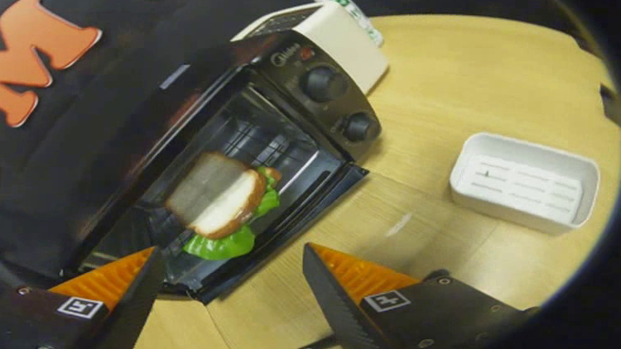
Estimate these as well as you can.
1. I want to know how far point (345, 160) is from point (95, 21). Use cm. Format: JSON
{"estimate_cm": 57.7}
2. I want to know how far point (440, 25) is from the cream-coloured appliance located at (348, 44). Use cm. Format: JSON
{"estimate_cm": 21.3}
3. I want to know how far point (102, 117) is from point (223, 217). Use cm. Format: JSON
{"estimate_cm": 46.1}
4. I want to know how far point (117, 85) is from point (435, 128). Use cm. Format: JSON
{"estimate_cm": 60.0}
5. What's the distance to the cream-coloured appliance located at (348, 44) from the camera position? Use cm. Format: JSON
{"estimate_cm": 32.3}
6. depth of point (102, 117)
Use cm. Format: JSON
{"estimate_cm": 45.5}
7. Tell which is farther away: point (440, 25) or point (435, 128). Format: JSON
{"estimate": "point (440, 25)"}
